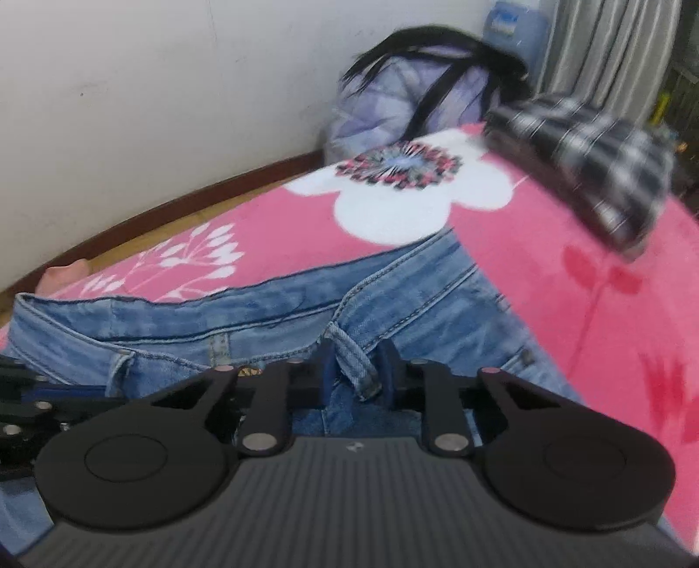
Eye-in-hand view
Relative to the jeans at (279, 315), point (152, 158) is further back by 56 cm.
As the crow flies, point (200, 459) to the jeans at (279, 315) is 12 cm.
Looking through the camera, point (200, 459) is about 5 cm away.
